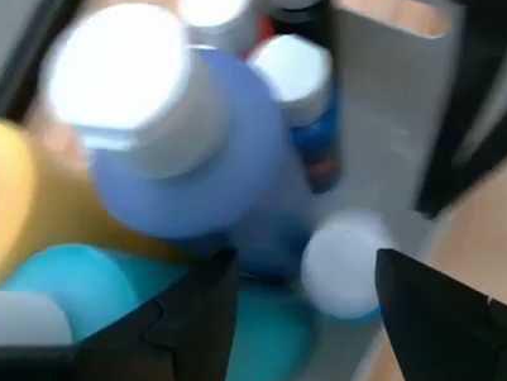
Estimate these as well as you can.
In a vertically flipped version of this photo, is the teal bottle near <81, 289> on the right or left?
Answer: left
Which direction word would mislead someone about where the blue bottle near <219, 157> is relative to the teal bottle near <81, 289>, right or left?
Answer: left
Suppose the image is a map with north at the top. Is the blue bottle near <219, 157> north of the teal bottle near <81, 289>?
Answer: yes
